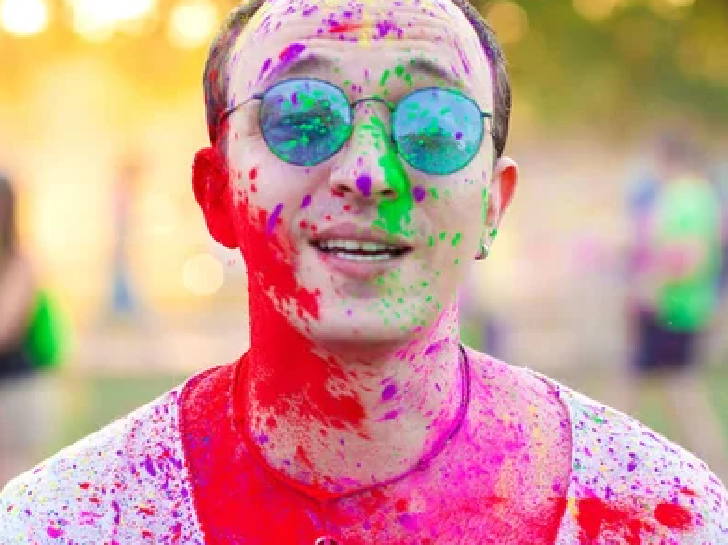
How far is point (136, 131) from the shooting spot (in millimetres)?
62441

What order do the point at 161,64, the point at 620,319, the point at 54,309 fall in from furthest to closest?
the point at 161,64
the point at 620,319
the point at 54,309

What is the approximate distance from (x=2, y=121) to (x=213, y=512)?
69.3m

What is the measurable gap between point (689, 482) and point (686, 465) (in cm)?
4

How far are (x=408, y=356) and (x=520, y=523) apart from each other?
275 millimetres

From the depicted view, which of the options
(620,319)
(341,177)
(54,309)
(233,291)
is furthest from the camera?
(233,291)

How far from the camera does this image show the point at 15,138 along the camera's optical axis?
65908 mm

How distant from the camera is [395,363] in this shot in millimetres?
1982

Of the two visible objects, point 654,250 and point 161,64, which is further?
point 161,64

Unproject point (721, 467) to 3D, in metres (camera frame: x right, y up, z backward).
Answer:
(1.94, -1.06, -8.04)

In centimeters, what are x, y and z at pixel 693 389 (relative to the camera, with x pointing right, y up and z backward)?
(190, -67, -850)

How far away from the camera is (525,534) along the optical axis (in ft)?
6.56

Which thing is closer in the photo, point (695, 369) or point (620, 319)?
point (695, 369)

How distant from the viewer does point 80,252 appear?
2897 centimetres

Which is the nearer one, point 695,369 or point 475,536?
point 475,536

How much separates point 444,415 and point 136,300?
14.0 metres

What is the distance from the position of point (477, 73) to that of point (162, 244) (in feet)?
74.2

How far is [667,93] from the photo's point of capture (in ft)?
106

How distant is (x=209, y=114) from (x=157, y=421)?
46 cm

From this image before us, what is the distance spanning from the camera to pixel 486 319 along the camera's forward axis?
1019 cm

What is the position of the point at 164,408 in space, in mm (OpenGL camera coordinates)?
(-292, -199, -2163)

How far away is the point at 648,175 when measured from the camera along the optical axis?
10840mm

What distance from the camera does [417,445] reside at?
2.02 m
